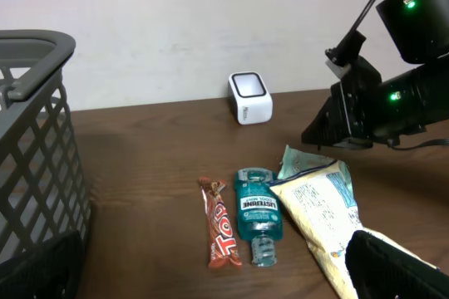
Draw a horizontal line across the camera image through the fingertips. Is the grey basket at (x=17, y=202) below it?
no

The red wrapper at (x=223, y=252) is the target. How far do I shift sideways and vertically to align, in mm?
right: 14 mm, then down: 219 mm

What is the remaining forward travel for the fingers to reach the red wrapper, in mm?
200 mm

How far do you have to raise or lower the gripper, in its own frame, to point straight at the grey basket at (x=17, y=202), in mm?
down: 56 mm

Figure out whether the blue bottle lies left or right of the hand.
right

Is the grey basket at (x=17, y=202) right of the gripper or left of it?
left

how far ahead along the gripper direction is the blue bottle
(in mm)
235 mm

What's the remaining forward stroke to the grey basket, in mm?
98 mm

